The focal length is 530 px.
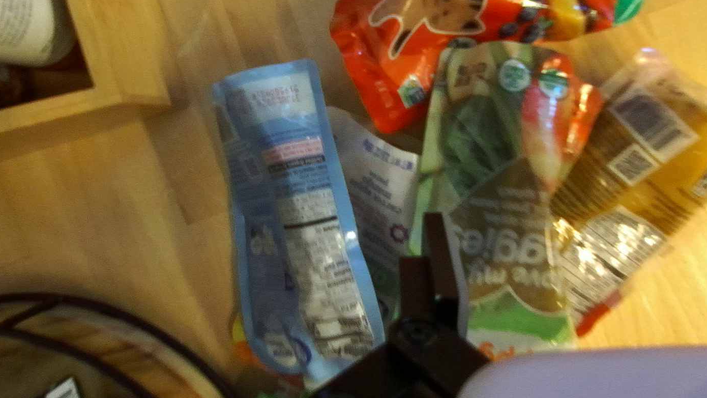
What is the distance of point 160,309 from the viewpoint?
10.59 inches

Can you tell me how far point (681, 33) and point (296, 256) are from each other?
0.181 metres

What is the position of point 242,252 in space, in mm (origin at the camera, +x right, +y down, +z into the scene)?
(-50, 24, 248)

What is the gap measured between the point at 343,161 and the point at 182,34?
0.100 meters

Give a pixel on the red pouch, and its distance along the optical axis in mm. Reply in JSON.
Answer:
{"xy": [478, 5], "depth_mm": 188}

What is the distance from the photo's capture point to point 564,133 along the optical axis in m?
0.184

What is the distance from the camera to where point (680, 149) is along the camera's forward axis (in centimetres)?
18.8

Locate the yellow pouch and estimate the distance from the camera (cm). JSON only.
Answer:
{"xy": [667, 142], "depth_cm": 18.8}

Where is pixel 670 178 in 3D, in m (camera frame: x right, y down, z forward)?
(0.120, -0.008, 0.194)

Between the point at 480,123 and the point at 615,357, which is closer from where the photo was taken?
the point at 615,357

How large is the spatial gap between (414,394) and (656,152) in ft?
0.481

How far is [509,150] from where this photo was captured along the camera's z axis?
0.183 meters

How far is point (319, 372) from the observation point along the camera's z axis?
0.730 ft

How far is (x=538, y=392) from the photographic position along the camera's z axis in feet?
0.242

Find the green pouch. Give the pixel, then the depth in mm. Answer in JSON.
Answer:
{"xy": [499, 189], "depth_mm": 186}

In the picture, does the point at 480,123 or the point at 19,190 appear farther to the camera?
the point at 19,190

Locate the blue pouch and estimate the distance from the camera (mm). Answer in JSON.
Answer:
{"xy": [296, 209], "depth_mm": 201}

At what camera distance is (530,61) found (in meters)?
0.183

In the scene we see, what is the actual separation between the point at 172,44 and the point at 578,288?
0.692 feet

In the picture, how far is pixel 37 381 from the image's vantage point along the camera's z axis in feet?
0.737

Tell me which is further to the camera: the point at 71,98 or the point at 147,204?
the point at 147,204
